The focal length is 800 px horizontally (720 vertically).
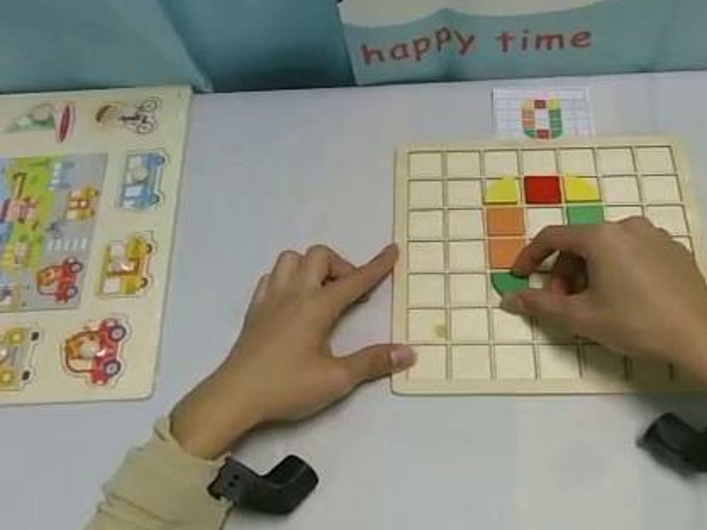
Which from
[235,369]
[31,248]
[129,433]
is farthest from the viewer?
[31,248]

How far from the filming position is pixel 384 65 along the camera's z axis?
2.104 ft

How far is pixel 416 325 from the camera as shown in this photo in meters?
0.559

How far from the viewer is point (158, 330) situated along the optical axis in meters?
0.582

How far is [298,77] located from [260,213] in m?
0.178

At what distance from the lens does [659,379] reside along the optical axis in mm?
524

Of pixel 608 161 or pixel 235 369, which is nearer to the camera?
pixel 235 369

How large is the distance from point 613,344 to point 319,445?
0.654 ft

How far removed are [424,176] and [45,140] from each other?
318mm

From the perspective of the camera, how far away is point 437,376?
543mm

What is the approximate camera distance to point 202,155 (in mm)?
656

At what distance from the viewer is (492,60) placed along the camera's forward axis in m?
0.642

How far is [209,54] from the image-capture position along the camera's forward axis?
2.282ft

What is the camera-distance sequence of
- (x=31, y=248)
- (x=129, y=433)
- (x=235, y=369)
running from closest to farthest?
1. (x=235, y=369)
2. (x=129, y=433)
3. (x=31, y=248)

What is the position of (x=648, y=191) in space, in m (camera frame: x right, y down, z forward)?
(0.222, -0.061, 0.592)

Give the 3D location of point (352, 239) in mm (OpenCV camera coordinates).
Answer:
(-1, -21, 593)

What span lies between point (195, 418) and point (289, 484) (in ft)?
0.234

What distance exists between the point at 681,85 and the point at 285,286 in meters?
0.376

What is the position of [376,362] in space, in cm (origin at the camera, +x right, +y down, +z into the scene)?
(1.6, 7.0, 53.5)

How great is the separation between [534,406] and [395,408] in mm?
90

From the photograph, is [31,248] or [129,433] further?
[31,248]

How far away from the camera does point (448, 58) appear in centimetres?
65.1
